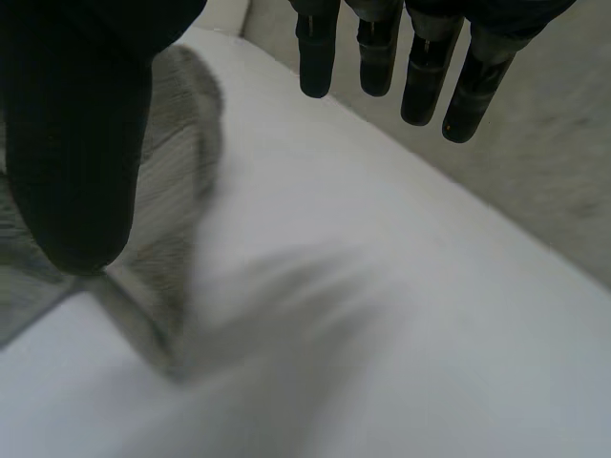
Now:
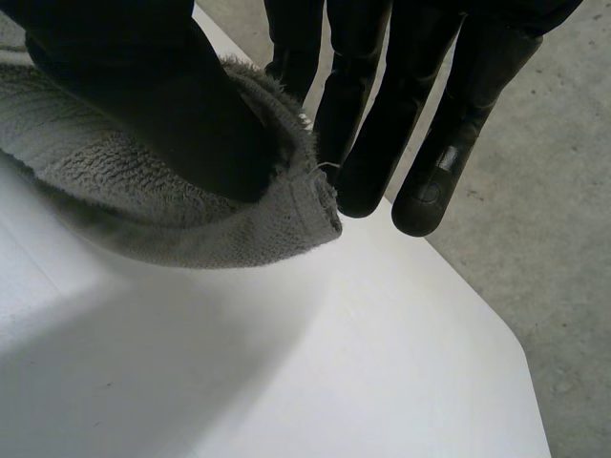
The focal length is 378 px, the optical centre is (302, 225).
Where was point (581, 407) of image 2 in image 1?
out of view
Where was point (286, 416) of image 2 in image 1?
out of view
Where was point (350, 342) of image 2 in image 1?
out of view
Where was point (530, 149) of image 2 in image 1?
out of view
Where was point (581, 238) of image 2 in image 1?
out of view
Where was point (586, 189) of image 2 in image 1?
out of view
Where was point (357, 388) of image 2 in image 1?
out of view
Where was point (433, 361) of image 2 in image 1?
out of view
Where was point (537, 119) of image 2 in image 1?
out of view
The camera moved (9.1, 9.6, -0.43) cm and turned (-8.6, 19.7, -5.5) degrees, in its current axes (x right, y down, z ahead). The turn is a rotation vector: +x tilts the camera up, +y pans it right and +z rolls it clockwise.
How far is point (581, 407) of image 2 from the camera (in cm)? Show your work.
In image 1: out of view, so can't triangulate
Estimated depth: about 61.4 cm
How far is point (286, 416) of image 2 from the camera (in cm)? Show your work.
In image 1: out of view, so can't triangulate
Estimated depth: about 21.1 cm
